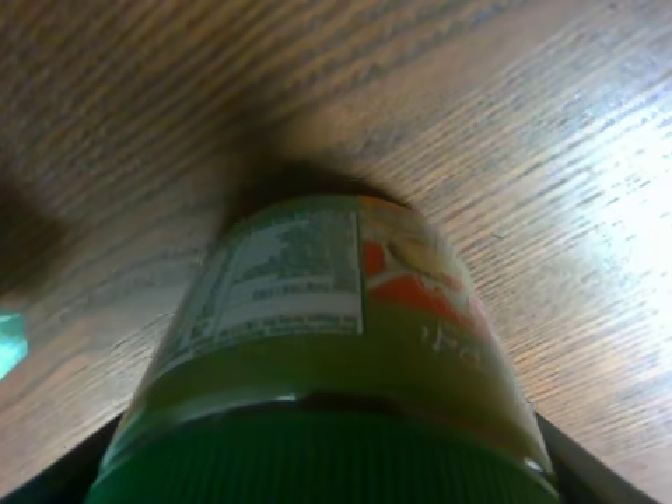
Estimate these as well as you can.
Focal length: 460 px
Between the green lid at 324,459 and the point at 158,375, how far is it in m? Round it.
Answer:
0.03 metres
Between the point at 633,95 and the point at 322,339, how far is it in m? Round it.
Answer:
0.08 metres
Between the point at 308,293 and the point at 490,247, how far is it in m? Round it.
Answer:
0.06 metres
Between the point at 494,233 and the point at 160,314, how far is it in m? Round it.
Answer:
0.09 metres
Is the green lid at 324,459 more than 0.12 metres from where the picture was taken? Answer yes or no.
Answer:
No
